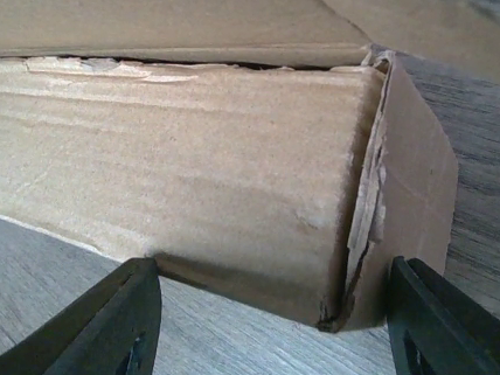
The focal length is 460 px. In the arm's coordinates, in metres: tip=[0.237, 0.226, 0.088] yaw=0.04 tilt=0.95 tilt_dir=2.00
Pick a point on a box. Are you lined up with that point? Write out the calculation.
Box: pixel (290, 162)
Where the gripper would land if lowered straight down: (274, 286)
Error right in the picture ≈ 0.010 m
Error up in the picture ≈ 0.023 m
Picture right, in the arm's axes = (cos(yaw), sin(yaw)) = (cos(0.04), sin(0.04)) = (0.999, 0.040)
Picture up, in the arm's axes = (-sin(yaw), cos(yaw)) = (-0.040, 0.999)
Move = error right × picture right + error up × picture up = 0.010 × (0.999, 0.040) + 0.023 × (-0.040, 0.999) = (0.009, 0.023) m
Goal = tip + move = (0.237, 0.226) + (0.009, 0.023) = (0.246, 0.249) m
Length of the move = √(0.009² + 0.023²) = 0.025 m
Lined up (within 0.02 m)? 0.025 ≥ 0.02, so no
